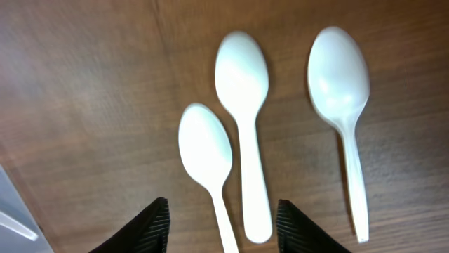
(1) How far the fingers are from the white spoon at (240,67)? Use a full sentence.
Solution: Right now, the white spoon at (240,67) is 3.5 inches from the gripper tips.
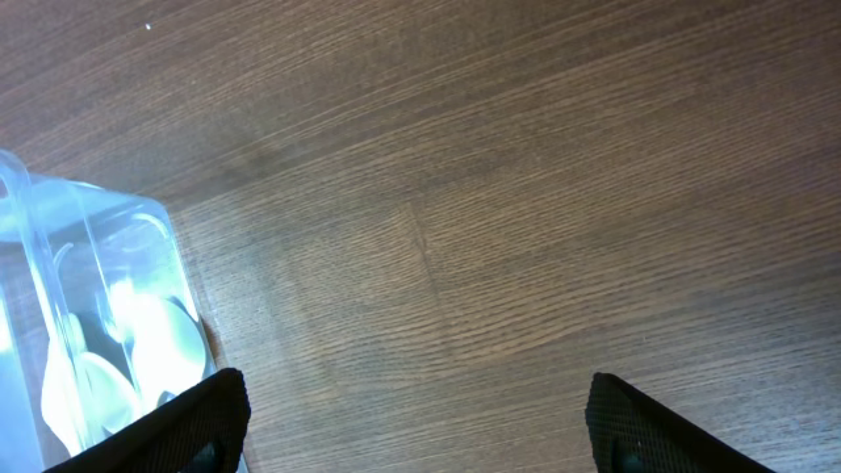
(2) How far the fingers are from the container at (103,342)? Use a full sentence.
Solution: Right now, the container is 11.2 inches from the gripper tips.
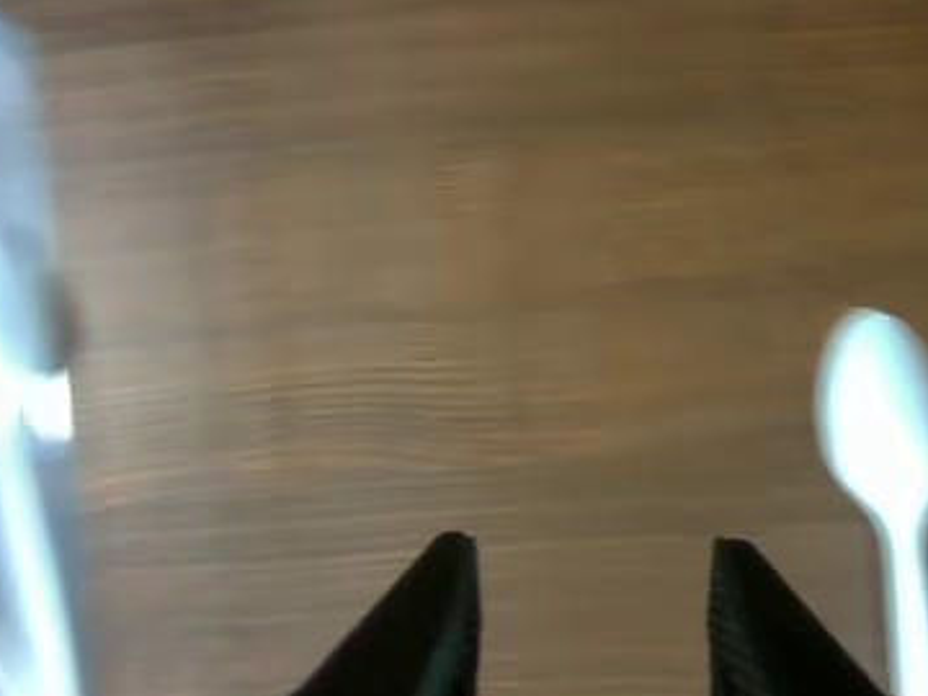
(3) How far the fingers are from the white spoon at (885,416)? Use a full sentence.
Solution: Right now, the white spoon at (885,416) is 7.4 inches from the gripper tips.
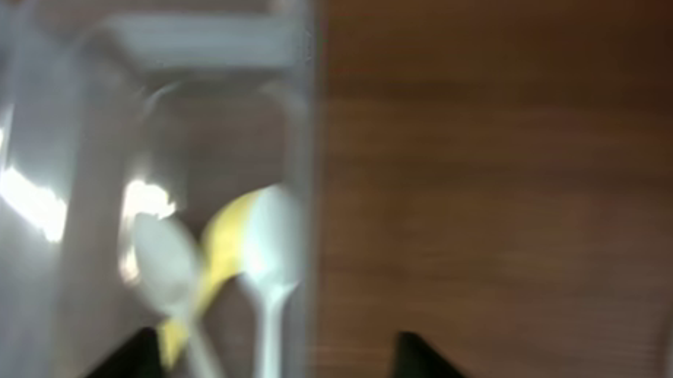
(4) How far the fingers are from the white spoon at (162,251)? Use a full sentence.
Solution: Right now, the white spoon at (162,251) is 7.1 inches from the gripper tips.
